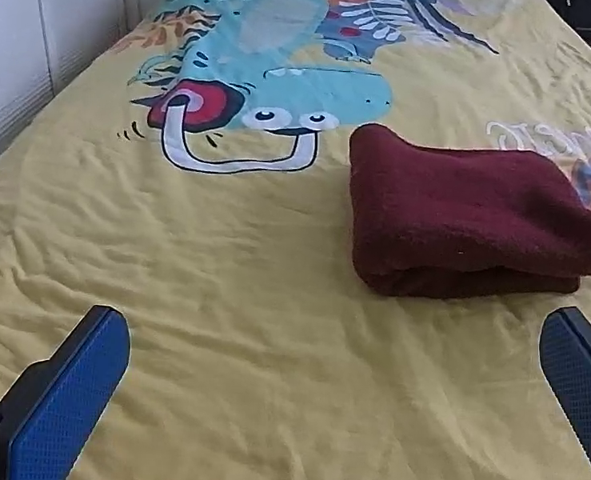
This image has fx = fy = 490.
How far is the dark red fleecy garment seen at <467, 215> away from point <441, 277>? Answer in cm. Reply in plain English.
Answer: ~6.3 cm
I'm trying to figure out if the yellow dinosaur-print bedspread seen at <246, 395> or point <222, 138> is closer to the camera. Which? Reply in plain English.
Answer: the yellow dinosaur-print bedspread seen at <246, 395>
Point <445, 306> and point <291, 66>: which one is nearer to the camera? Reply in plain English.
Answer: Point <445, 306> is closest.
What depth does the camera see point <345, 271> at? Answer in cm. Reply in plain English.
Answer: Point <345, 271> sits about 48.5 cm away.
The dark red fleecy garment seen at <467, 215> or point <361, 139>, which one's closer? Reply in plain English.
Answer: The dark red fleecy garment seen at <467, 215> is closer to the camera.
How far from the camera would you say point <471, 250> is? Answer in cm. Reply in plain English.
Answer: Roughly 41.2 cm from the viewpoint.
